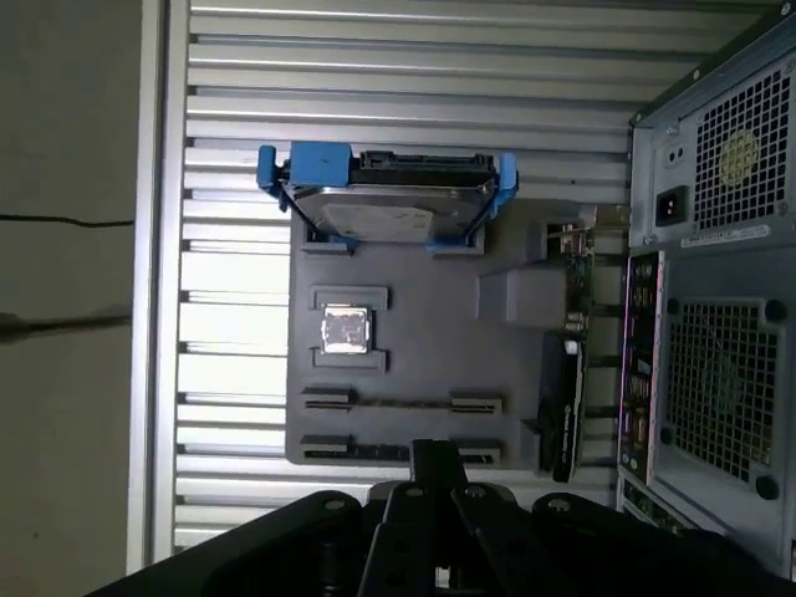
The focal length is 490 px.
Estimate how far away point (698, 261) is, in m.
0.283
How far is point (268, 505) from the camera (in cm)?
37.8
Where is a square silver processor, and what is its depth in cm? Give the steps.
Location: (343, 323)
Edge pixels: (321, 329), (370, 329)
Size in the image = 370 - 321 = 49 px
True size ≈ 3.5 cm
Distance from the camera = focal length × true size / size in the image = 490 × 3.5 / 49 = 35.0 cm
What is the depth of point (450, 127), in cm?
37.5
